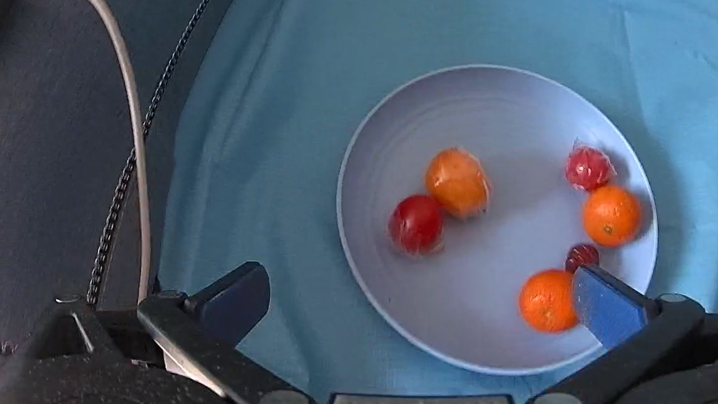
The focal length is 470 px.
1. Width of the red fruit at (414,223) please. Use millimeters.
29
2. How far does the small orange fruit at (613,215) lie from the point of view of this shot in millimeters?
261
